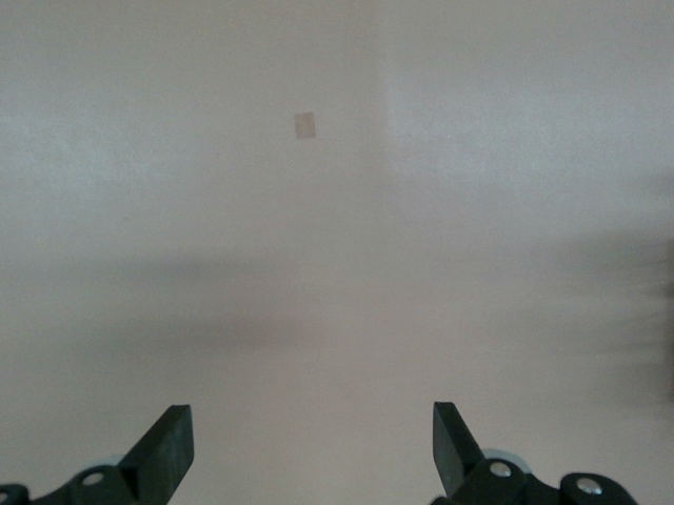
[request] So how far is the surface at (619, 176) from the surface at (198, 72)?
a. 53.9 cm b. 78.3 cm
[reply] a
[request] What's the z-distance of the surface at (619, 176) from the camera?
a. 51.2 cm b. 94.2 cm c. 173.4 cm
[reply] a
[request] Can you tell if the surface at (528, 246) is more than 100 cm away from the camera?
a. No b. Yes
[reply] a
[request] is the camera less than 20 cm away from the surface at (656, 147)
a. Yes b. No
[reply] b
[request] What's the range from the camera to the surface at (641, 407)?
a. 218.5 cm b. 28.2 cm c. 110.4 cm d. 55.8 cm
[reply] d
